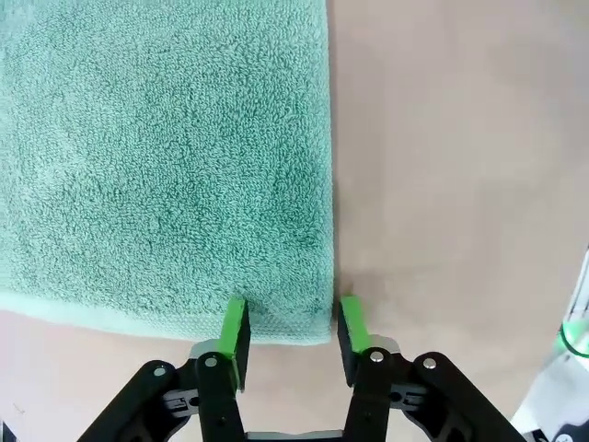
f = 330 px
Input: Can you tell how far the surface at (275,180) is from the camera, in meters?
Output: Around 0.14 m
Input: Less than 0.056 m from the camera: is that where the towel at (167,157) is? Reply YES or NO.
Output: NO
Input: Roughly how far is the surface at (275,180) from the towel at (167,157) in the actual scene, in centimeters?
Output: Around 5 cm
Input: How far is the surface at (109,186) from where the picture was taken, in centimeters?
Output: Around 14 cm
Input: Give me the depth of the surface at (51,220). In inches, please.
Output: Around 6 in
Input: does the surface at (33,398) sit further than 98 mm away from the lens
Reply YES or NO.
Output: YES
